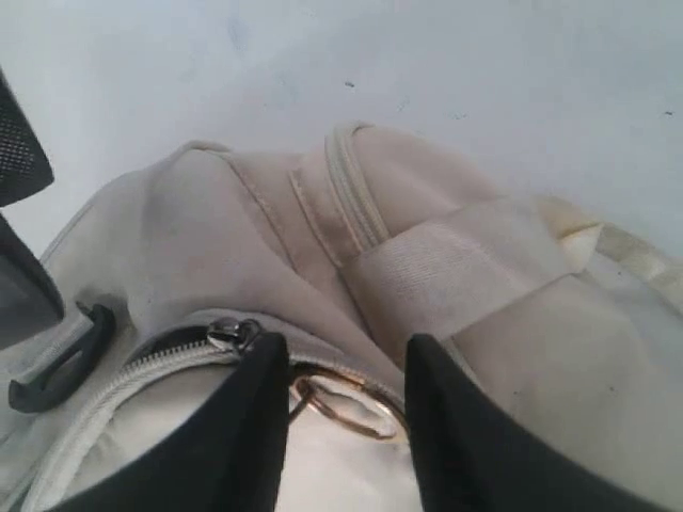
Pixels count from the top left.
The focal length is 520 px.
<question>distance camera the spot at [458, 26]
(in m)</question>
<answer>approximately 0.300 meters</answer>
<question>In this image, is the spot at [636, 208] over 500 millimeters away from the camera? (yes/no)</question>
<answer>no</answer>
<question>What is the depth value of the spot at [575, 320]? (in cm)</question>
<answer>approximately 18.6 centimeters</answer>
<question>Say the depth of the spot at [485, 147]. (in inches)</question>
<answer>approximately 11.4 inches</answer>
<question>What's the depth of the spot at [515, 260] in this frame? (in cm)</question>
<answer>approximately 18.4 centimeters</answer>
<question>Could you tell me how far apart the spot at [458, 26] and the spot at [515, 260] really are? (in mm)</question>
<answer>approximately 172 millimeters</answer>
